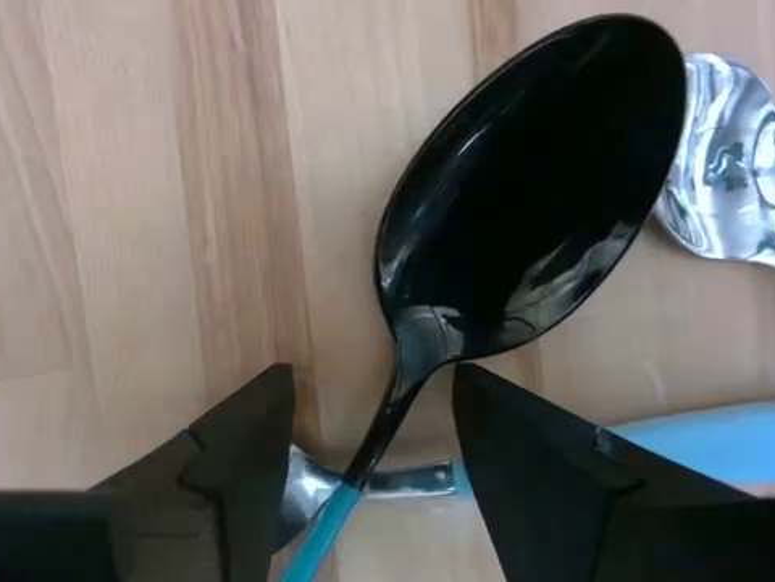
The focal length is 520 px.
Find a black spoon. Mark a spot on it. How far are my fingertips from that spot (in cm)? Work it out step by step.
Where the fingertips would meet: at (371, 382), depth ≈ 10.9 cm
Black spoon: at (523, 196), depth ≈ 8.7 cm
Ahead = object depth - fingertip depth = 8.7 - 10.9 = -2.2 cm
Right of the fingertips ≈ 2.4 cm
Down from the fingertips ≈ -3.5 cm
Total distance = sqrt(ahead^2 + right^2 + down^2) = sqrt((-2.2)^2 + 2.4^2 + (-3.5)^2) = 4.8 cm
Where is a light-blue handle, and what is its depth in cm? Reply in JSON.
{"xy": [330, 519], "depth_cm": 10.0}
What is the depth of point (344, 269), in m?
0.102
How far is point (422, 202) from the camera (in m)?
0.089
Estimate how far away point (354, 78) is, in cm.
9.8
